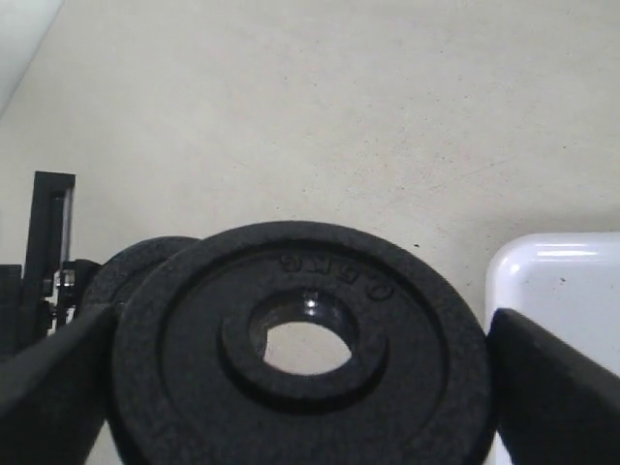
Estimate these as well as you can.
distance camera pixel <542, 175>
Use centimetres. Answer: 31.4 centimetres.
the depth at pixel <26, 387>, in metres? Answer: 0.082 metres.
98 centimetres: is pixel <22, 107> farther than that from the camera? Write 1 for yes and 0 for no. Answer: 0
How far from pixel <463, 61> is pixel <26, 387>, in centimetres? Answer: 36.0 centimetres.
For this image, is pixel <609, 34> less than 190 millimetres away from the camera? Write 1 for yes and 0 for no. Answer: 0
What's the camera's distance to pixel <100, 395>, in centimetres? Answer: 10.8 centimetres.
